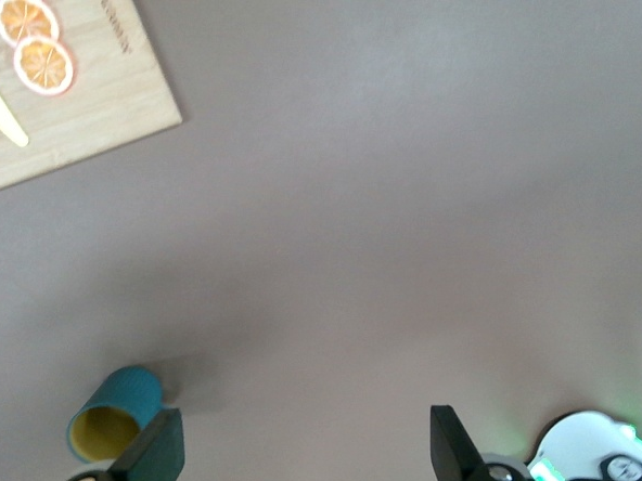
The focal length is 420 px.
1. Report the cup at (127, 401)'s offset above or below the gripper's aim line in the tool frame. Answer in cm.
Down 13.3 centimeters.
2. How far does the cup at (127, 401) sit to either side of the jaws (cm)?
Left 22.2 centimeters.
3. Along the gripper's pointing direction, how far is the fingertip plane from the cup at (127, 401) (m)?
0.296 meters.
